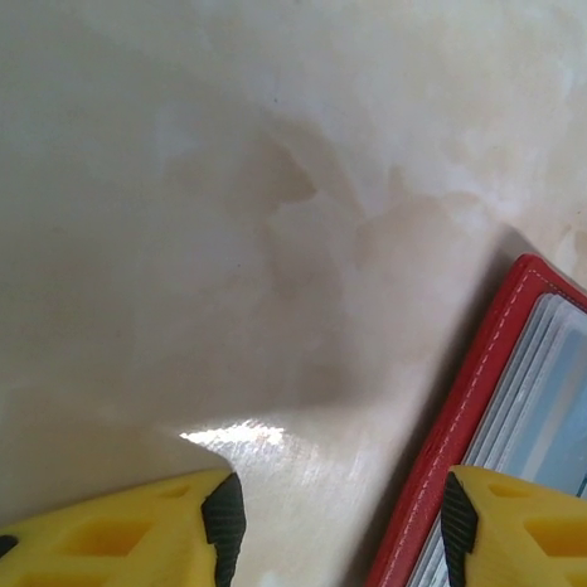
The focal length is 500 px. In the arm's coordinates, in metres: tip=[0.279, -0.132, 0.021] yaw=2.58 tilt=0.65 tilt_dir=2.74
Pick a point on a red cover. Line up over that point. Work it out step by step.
Red cover: pixel (532, 277)
Spot straight below the gripper: (309, 460)
Gap right in the picture ≈ 0.055 m
Gap up in the picture ≈ 0.031 m
Picture right, in the arm's axes = (cos(yaw), sin(yaw)) = (cos(2.58), sin(2.58)) = (-0.846, 0.533)
Picture up, in the arm's axes = (-sin(yaw), cos(yaw)) = (-0.533, -0.846)
Move = gap right · picture right + gap up · picture up = 0.055 · (-0.846, 0.533) + 0.031 · (-0.533, -0.846) = (-0.063, 0.003) m
Target = tip + move = (0.279, -0.132) + (-0.063, 0.003) = (0.216, -0.129) m
Length of the move = √((-0.063)² + 0.003²) = 0.063 m
Lined up already (within 0.02 m)? 0.063 ≥ 0.02, so no
